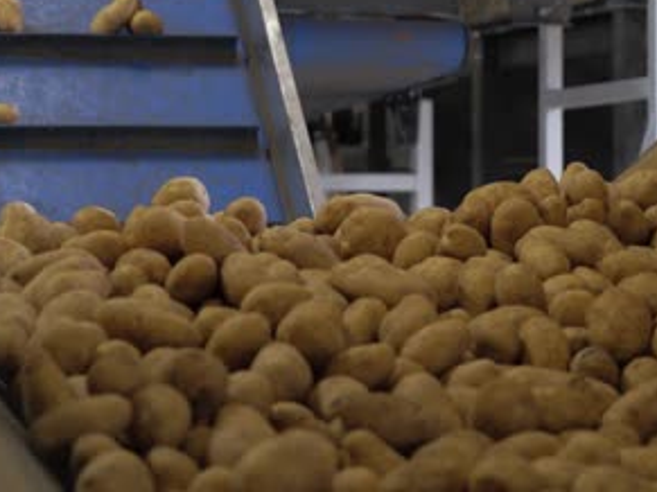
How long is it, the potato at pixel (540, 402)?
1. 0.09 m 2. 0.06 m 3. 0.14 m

3. 0.14 m

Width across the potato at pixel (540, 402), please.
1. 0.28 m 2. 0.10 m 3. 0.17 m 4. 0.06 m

4. 0.06 m

